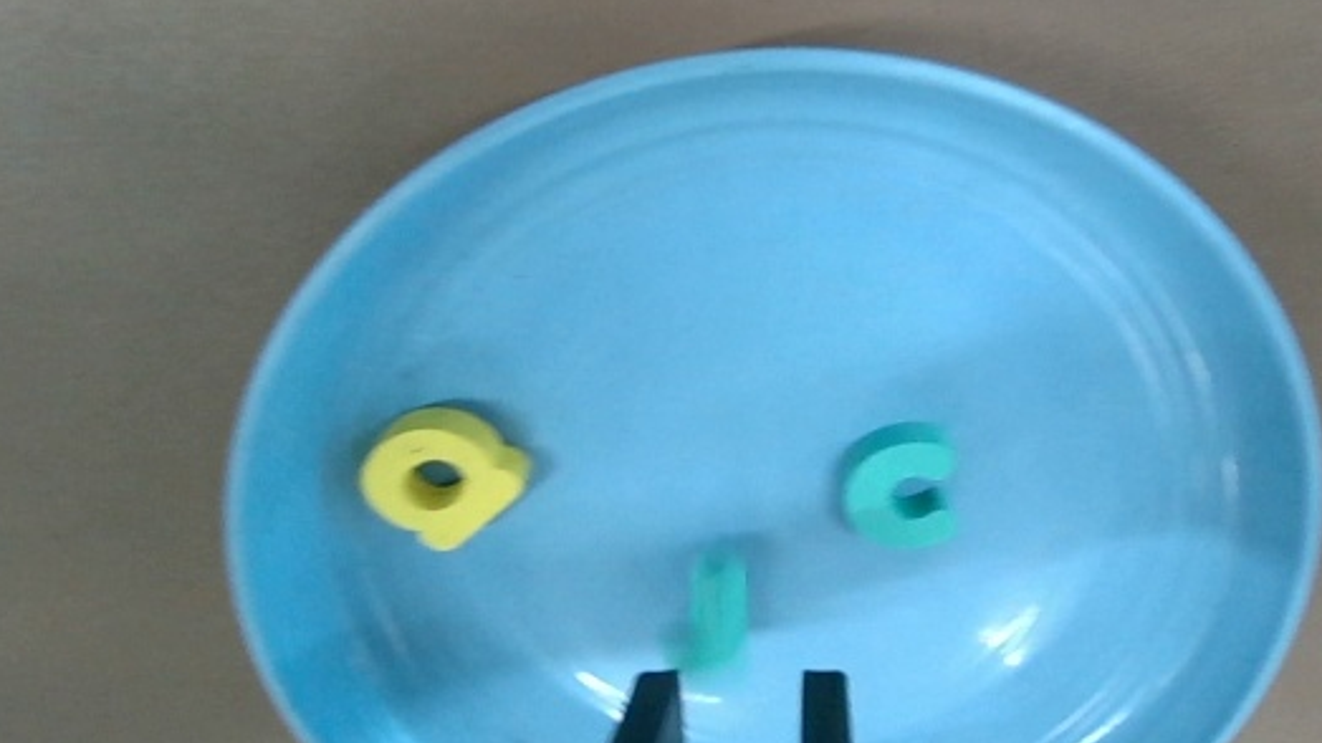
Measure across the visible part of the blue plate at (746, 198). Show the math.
Actual size ≈ 18.8 cm
Opposite edges: (255, 652), (1285, 321)
Size in pixels = √((1285 − 255)² + (652 − 321)²) = 1082 px
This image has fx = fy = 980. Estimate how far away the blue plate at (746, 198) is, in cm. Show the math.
Distance from the camera = focal length × actual size ÷ size in pixels = 980 × 18.8 ÷ 1082 = 17.0 cm
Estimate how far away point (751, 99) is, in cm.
15.4
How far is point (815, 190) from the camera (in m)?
0.166
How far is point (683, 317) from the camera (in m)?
0.175
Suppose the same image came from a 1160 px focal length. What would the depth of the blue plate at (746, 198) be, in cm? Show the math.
Distance from the camera = focal length × actual size ÷ size in pixels = 1160 × 18.8 ÷ 1082 = 20.2 cm
